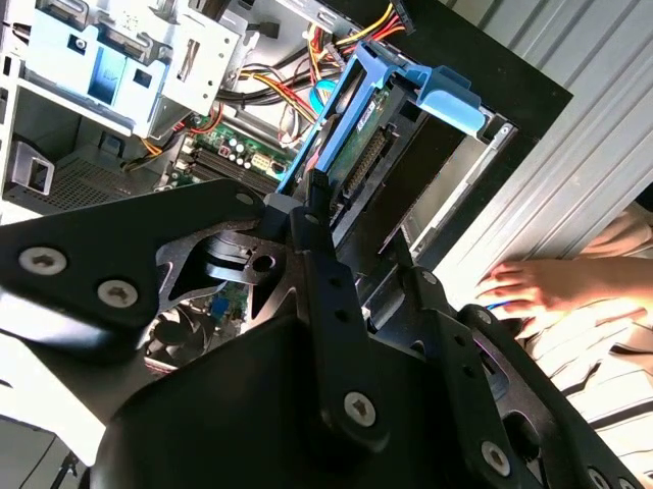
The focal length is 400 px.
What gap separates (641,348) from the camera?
624 mm

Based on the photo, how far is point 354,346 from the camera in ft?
0.252

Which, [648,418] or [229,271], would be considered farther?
[648,418]

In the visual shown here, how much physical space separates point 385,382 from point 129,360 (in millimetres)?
48

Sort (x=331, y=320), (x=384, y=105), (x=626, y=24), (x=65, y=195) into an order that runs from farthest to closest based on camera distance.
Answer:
(x=626, y=24)
(x=65, y=195)
(x=384, y=105)
(x=331, y=320)

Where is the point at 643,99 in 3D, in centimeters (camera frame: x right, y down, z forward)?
(35.3, -15.9, 44.3)

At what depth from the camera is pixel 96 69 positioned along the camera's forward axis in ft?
0.871

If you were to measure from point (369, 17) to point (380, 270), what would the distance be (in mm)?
178

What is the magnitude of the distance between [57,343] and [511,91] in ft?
0.957

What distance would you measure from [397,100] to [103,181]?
370mm

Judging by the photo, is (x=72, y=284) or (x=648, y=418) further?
(x=648, y=418)

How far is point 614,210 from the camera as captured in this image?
1.665ft

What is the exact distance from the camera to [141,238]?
0.081m

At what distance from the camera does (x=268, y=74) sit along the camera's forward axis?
1.336ft

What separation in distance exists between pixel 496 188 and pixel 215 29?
8.97 inches

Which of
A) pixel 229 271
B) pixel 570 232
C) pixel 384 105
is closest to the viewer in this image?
pixel 229 271

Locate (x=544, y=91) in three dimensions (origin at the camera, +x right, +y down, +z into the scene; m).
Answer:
(0.148, -0.103, 0.270)

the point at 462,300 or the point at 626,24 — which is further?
the point at 462,300

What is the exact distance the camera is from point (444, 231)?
1.061 ft

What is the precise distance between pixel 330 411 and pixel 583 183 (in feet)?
1.780

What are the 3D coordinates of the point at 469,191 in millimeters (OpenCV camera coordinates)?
(111, -40, 308)

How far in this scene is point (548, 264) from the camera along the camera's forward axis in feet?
1.717

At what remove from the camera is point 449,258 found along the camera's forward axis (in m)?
0.548
